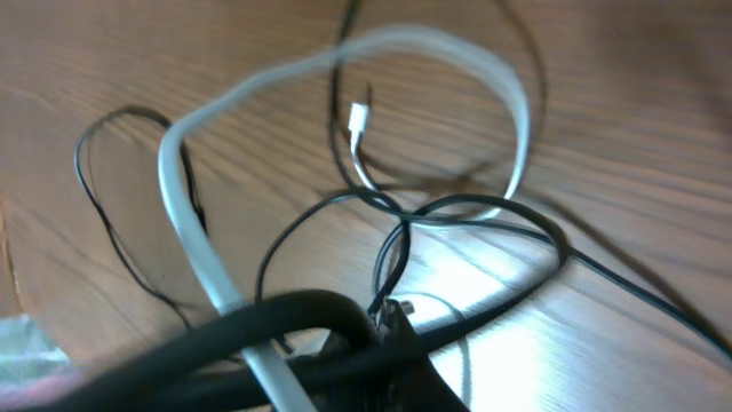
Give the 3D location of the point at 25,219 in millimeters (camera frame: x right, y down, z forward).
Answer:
(-565, 25, 616)

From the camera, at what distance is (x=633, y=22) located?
15.8 centimetres

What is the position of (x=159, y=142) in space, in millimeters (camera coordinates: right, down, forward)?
(-199, -60, 361)

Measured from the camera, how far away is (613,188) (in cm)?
17.4

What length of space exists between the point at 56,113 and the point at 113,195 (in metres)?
0.15

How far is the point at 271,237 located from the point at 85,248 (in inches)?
14.75

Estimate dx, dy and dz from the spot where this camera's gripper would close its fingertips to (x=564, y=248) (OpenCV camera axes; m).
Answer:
(0.105, -0.012, 0.096)

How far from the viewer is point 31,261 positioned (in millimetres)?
646

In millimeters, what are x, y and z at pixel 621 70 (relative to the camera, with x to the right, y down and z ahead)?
(115, -59, 163)

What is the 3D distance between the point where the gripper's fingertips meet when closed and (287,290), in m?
0.23

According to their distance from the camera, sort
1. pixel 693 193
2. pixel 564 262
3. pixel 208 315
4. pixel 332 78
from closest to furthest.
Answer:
pixel 693 193
pixel 564 262
pixel 332 78
pixel 208 315

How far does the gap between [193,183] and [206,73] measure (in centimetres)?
10.2

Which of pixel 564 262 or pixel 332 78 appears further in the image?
pixel 332 78

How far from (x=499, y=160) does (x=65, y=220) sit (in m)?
0.60

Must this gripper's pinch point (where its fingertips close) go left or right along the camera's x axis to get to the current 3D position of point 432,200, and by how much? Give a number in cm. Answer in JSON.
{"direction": "right", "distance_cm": 4.3}

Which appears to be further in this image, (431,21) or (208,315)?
(208,315)

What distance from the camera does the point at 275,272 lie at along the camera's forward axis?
1.025 feet

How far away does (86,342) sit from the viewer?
0.59 metres

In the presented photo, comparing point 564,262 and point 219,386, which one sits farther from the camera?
point 564,262

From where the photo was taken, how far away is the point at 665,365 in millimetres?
178

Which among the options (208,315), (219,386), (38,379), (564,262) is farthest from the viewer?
(38,379)

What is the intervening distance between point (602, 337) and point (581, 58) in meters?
0.14

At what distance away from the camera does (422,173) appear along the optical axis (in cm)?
22.3

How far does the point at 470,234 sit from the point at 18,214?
0.77 meters

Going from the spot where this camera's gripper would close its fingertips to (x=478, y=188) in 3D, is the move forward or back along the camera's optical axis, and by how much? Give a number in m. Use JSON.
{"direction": "forward", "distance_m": 0.113}

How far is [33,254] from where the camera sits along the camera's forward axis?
635mm

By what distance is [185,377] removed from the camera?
0.07 m
